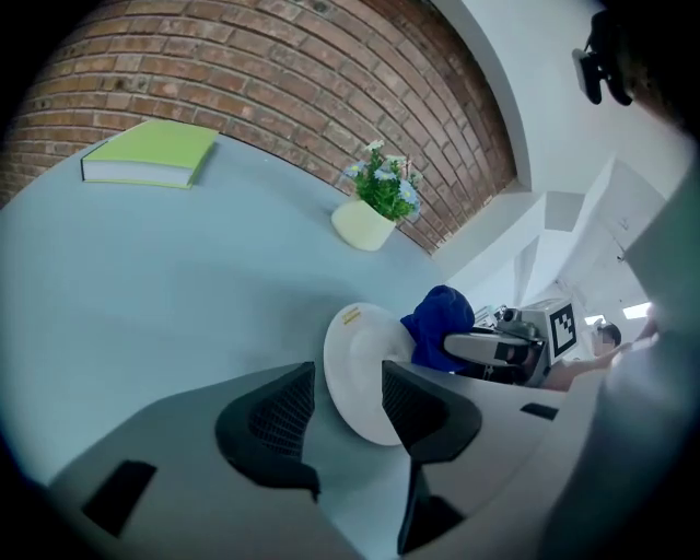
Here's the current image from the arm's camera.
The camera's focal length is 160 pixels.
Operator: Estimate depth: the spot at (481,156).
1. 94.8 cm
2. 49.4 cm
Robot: 2
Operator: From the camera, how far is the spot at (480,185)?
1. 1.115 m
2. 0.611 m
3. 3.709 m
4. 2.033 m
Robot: 2
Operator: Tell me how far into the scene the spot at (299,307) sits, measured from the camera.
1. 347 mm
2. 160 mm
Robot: 2
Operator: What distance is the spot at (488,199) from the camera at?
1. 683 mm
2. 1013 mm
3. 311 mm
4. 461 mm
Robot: 1
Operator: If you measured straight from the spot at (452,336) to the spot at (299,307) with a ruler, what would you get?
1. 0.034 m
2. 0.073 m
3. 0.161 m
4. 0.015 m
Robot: 3
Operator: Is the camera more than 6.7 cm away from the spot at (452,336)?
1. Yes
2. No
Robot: 1
